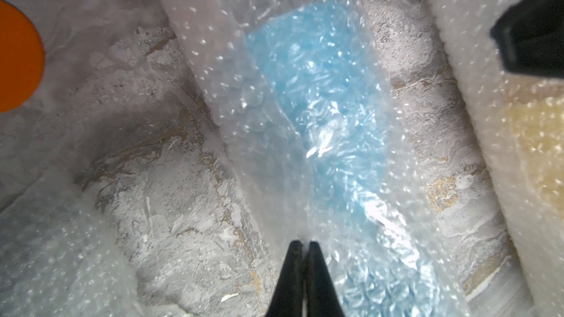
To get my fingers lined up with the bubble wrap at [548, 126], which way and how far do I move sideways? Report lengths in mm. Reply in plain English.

Should be 133 millimetres to the right.

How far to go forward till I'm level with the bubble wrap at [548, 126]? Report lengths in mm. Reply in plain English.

About 47 millimetres.

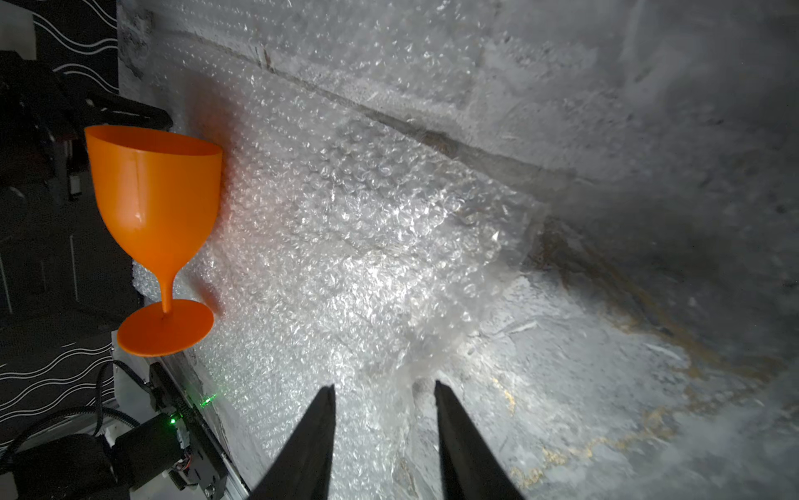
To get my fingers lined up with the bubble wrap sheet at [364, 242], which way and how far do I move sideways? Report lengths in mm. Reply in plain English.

Should be 16 millimetres to the left.

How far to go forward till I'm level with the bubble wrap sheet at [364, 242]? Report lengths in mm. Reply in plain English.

About 90 millimetres.

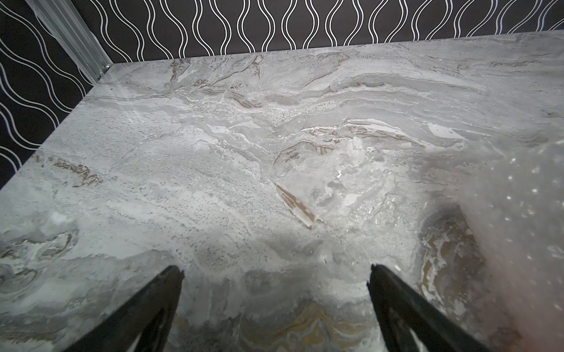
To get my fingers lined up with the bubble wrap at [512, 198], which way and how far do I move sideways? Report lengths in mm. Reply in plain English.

Should be 201 millimetres to the right.

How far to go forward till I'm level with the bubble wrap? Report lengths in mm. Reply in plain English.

About 77 millimetres.

